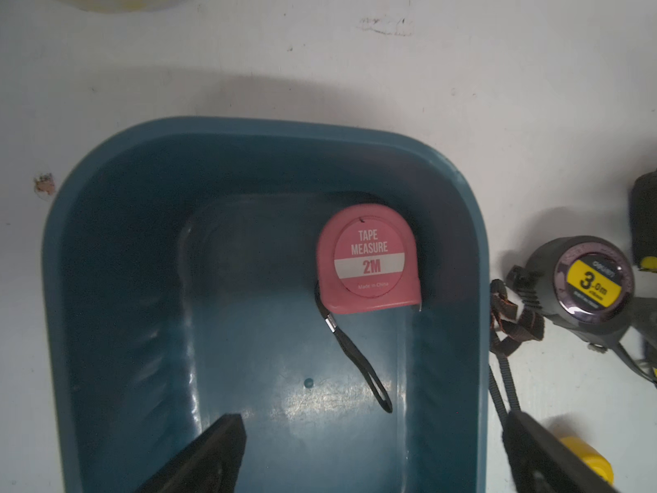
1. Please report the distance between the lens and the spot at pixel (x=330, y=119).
~0.181 meters.
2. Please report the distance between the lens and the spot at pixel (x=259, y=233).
~0.175 meters.
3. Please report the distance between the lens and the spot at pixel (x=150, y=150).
~0.112 meters.
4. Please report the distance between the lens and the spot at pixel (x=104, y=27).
~0.167 meters.
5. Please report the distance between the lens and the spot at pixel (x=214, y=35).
~0.173 meters.
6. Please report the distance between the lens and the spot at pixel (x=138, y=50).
~0.169 meters.
